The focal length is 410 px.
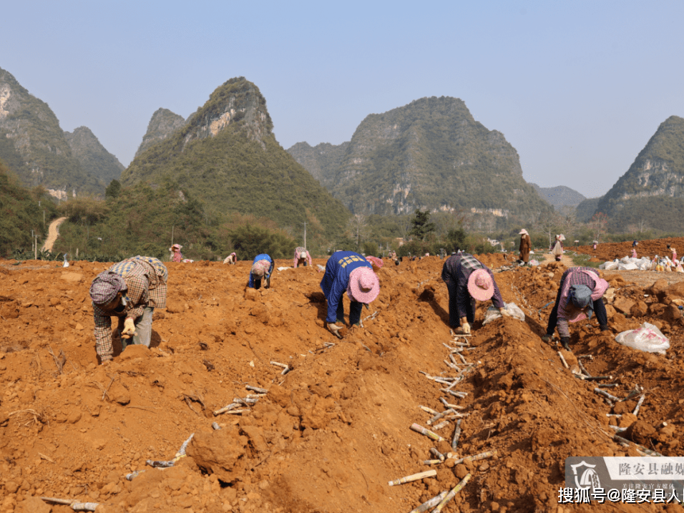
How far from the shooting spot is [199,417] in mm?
3813

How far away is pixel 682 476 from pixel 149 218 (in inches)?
1905

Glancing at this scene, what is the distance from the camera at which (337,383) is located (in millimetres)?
3975

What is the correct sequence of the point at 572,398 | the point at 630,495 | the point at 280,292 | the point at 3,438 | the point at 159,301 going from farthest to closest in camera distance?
the point at 280,292
the point at 159,301
the point at 572,398
the point at 3,438
the point at 630,495

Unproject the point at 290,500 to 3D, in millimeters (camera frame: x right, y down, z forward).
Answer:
(-328, 1579, 2640)

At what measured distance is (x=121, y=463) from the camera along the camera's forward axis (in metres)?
3.08

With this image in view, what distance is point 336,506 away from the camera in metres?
2.68

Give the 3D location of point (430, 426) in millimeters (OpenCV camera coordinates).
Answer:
(864, 1663, 3926)

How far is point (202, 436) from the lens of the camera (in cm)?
292

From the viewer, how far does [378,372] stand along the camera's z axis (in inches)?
174

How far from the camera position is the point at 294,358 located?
17.9 feet

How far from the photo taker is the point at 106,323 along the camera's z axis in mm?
4415

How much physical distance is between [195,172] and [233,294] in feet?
249

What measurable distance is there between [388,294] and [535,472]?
22.0ft

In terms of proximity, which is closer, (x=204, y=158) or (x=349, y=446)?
(x=349, y=446)

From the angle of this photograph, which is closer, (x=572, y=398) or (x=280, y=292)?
(x=572, y=398)

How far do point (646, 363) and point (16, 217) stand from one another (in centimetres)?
4738

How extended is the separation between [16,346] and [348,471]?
4314mm

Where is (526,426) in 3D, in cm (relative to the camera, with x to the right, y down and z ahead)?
(148, 137, 320)

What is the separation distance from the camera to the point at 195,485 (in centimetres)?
263

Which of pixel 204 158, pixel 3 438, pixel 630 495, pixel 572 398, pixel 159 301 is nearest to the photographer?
pixel 630 495

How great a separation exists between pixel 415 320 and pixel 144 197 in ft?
152
